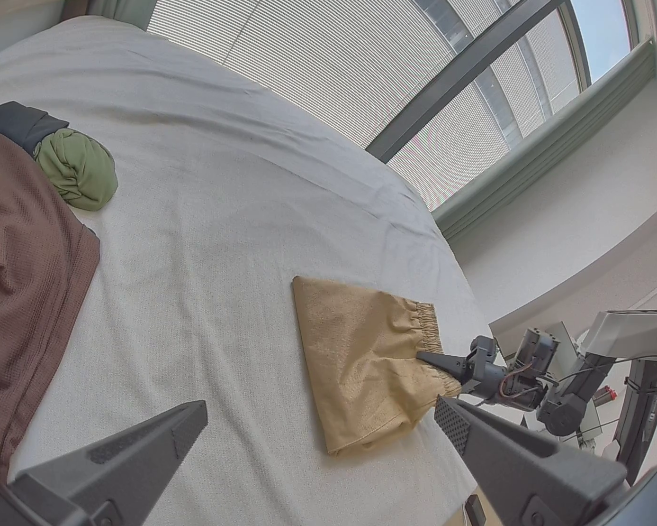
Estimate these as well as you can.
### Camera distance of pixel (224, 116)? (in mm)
527

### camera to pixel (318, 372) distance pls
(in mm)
295

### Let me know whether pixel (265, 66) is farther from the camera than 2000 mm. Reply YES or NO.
NO

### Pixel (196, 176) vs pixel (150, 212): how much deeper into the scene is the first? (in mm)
86

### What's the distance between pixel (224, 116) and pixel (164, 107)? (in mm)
159

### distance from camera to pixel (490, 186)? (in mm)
1575

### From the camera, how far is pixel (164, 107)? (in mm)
396

